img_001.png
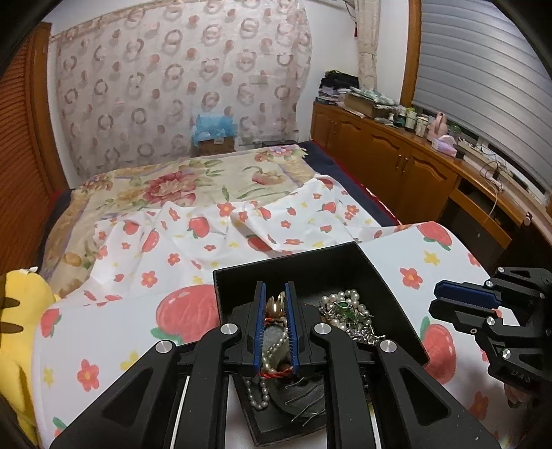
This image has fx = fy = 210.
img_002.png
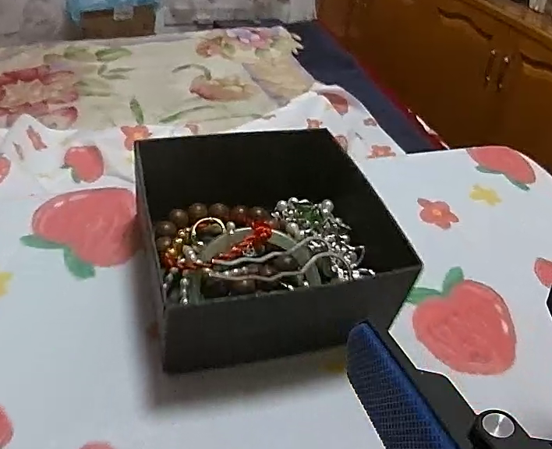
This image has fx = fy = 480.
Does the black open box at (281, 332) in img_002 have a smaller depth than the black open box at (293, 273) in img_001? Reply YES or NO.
NO
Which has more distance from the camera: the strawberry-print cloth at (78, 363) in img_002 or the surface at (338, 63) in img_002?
the surface at (338, 63) in img_002
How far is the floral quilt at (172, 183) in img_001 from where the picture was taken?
roughly 90.6 cm
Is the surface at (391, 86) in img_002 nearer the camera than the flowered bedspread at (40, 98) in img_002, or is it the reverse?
the flowered bedspread at (40, 98) in img_002
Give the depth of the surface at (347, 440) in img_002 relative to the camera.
roughly 21.7 cm
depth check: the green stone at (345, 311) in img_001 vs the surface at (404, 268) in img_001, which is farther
the surface at (404, 268) in img_001
